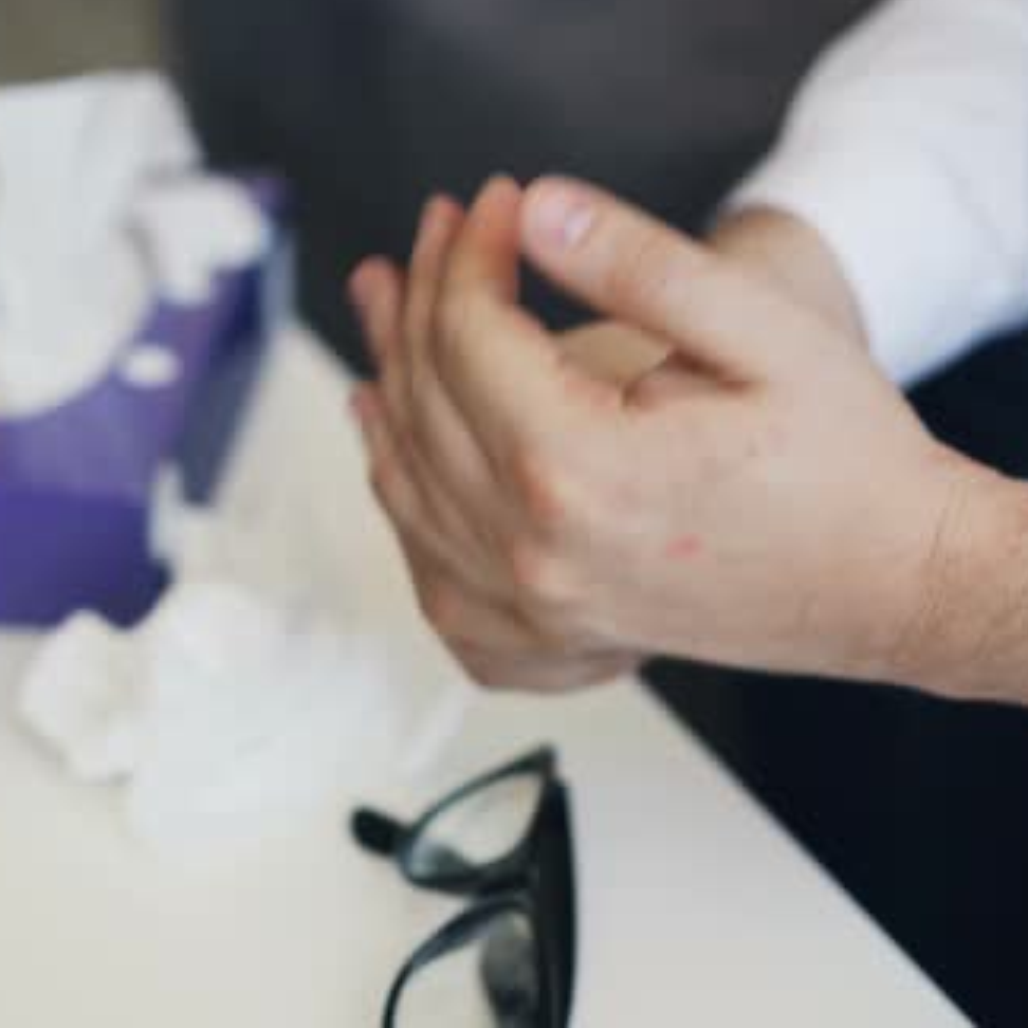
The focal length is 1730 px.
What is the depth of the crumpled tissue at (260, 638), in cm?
64.5
